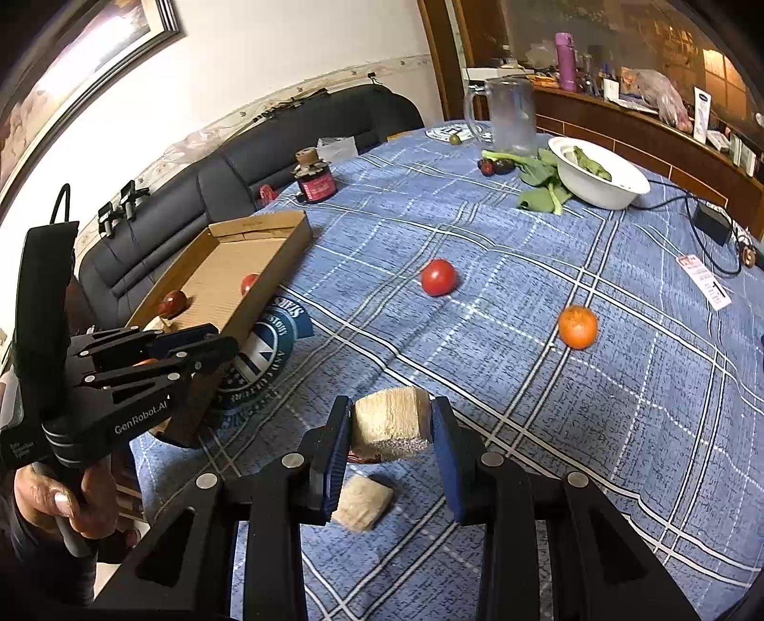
- How many inches is the pale cut cylinder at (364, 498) from the camera along each axis? The axes are x right, y up, z forward; give signed x, y, z.
= -0.5, -3.6, 5.5
